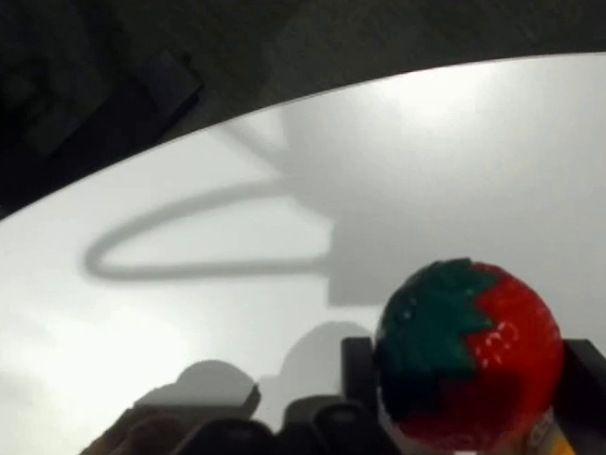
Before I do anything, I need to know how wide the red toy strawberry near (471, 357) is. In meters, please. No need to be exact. 0.04 m wide.
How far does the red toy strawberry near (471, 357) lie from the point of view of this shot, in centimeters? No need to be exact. The camera is 14 cm from the red toy strawberry near (471, 357).
